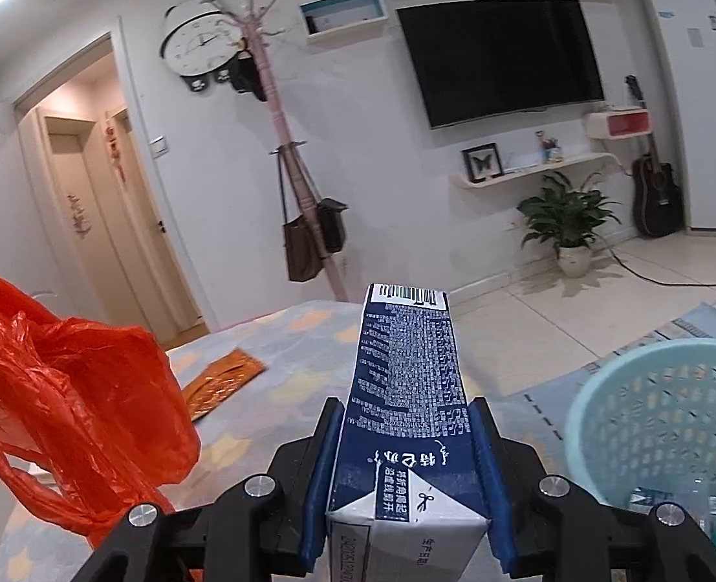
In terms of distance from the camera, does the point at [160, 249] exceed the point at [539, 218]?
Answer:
yes
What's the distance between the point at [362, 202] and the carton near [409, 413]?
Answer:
roughly 1.76 m
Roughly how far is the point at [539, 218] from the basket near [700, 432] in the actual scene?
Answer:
The distance is about 1.65 m.
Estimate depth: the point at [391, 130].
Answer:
I'd estimate 1.72 m.
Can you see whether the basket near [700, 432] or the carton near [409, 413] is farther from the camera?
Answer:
The basket sits farther back.
